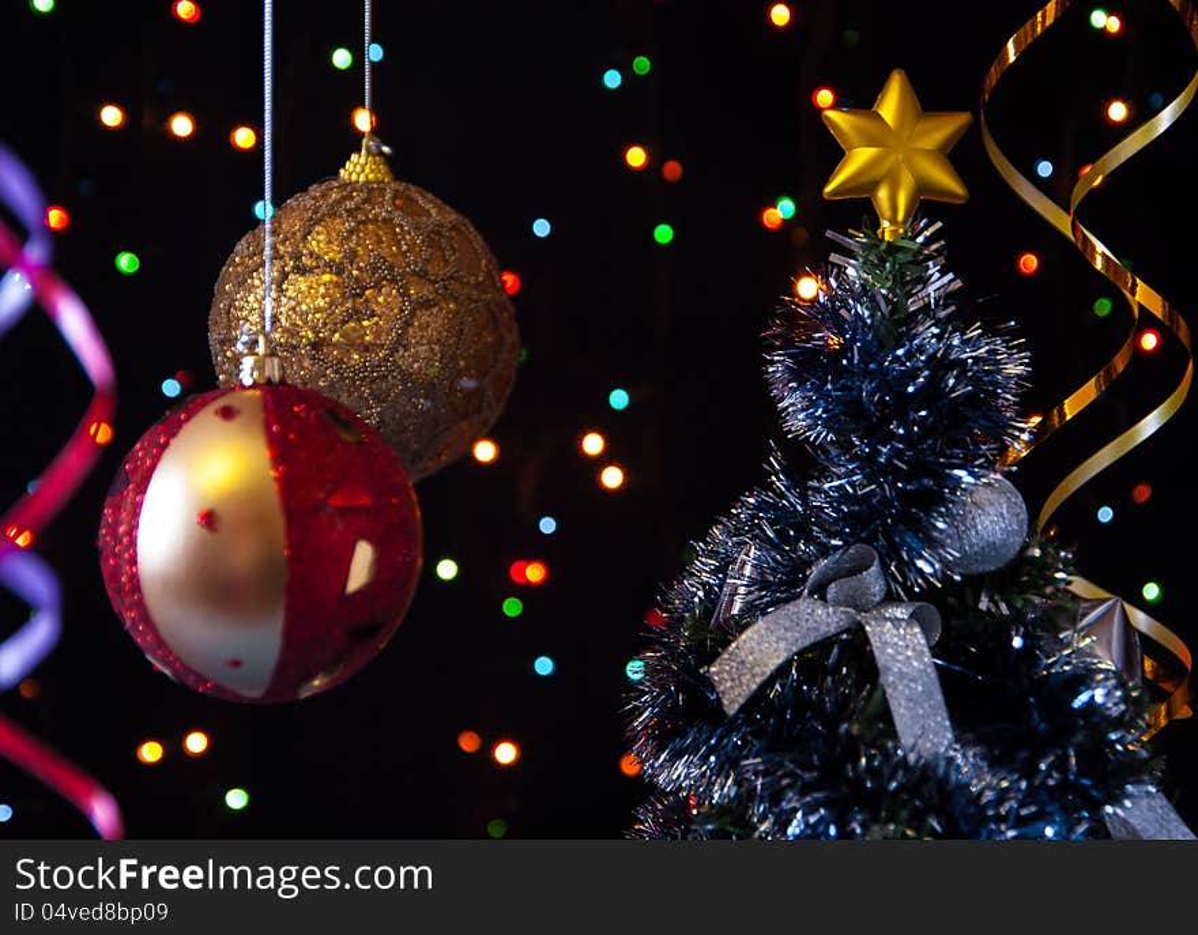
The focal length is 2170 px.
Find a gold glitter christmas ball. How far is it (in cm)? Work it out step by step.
Pixel: (377, 312)
Edges: (260, 227), (503, 404)
Size in pixels = √((503 − 260)² + (404 − 227)²) = 301 px
True size ≈ 7.9 cm
Distance from the camera = focal length × true size / size in pixels = 2170 × 7.9 / 301 = 57.0 cm
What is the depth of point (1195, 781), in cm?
79.2
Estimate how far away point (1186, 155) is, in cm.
79.5
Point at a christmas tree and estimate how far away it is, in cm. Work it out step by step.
Pixel: (892, 579)
Edges: (886, 83), (897, 834)
Size in pixels = √((897 − 886)² + (834 − 83)²) = 751 px
True size ≈ 19.4 cm
Distance from the camera = focal length × true size / size in pixels = 2170 × 19.4 / 751 = 56.1 cm
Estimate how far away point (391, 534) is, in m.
0.49
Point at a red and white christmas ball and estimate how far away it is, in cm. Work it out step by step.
Pixel: (260, 543)
Edges: (108, 589), (413, 497)
Size in pixels = √((413 − 108)² + (589 − 497)²) = 319 px
True size ≈ 7.0 cm
Distance from the camera = focal length × true size / size in pixels = 2170 × 7.0 / 319 = 47.6 cm
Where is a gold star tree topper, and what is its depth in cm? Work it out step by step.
Pixel: (896, 155)
Edges: (893, 71), (899, 236)
Size in pixels = √((899 − 893)² + (236 − 71)²) = 165 px
True size ≈ 4.6 cm
Distance from the camera = focal length × true size / size in pixels = 2170 × 4.6 / 165 = 60.5 cm
